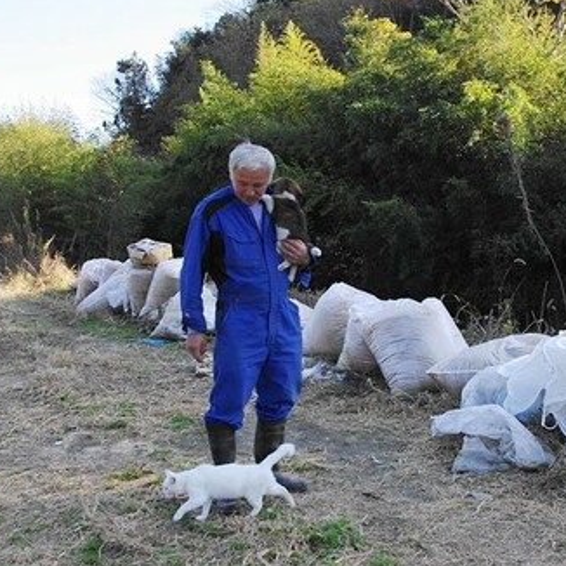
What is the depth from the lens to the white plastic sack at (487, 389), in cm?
378.1
